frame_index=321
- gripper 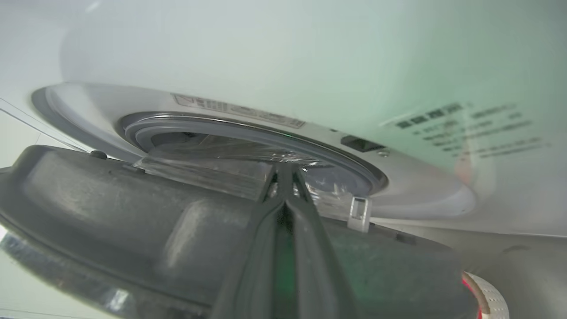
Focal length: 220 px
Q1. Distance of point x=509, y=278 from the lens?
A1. around 15.0 inches

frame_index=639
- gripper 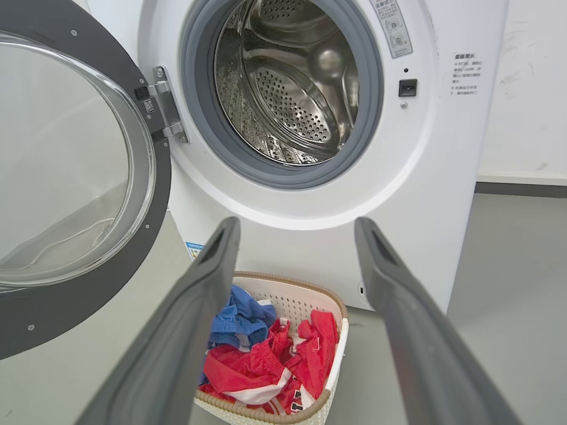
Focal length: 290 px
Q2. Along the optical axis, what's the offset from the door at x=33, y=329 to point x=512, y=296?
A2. around 9.3 inches

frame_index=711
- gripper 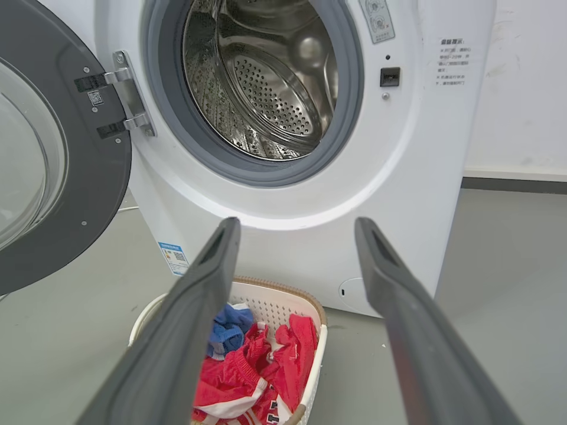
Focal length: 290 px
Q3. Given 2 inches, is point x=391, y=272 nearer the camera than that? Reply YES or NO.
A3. NO

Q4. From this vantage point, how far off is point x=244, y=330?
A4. around 22.2 inches

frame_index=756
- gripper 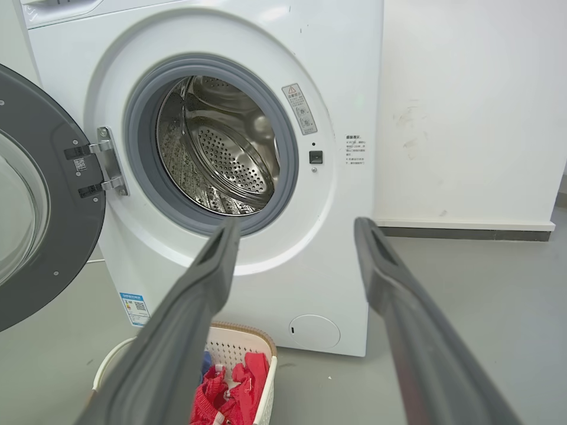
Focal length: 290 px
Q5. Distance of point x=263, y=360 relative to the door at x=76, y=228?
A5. around 17.1 inches

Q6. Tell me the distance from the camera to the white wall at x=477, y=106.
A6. around 34.9 inches

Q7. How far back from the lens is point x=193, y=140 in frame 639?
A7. around 22.6 inches

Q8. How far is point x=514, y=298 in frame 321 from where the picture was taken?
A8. around 14.4 inches

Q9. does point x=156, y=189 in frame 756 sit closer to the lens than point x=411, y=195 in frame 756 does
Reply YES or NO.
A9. YES

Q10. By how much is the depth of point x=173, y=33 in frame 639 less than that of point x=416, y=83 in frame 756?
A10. 16.9 inches

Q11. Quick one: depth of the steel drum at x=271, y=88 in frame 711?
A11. around 30.7 inches

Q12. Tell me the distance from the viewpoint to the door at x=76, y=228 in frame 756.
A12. around 21.8 inches

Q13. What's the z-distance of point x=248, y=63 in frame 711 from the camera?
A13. around 30.2 inches

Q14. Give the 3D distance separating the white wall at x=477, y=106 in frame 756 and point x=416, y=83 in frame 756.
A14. around 8.0 inches

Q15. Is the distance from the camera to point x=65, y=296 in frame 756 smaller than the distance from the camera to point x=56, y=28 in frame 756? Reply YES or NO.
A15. NO

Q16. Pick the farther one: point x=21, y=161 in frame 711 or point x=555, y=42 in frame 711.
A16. point x=555, y=42 in frame 711

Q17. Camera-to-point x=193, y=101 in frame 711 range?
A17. around 21.7 inches

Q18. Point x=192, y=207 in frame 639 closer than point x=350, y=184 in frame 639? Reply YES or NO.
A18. NO

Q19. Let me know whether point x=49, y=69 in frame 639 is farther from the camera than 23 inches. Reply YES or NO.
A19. NO

